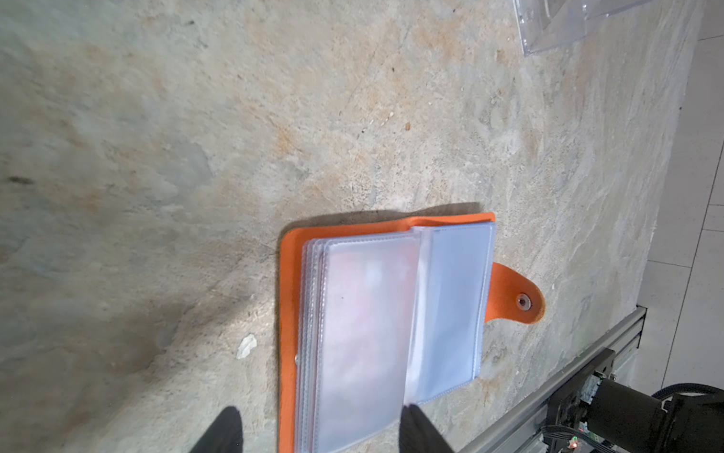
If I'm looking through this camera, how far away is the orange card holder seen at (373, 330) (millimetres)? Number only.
145

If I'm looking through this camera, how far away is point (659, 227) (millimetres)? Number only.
632

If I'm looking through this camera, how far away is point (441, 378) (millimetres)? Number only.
193

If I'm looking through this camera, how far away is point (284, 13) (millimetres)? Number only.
111

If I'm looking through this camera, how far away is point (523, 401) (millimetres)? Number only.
331

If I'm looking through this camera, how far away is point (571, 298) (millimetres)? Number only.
376

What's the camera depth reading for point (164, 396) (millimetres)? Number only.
99

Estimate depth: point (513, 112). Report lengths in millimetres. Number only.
229

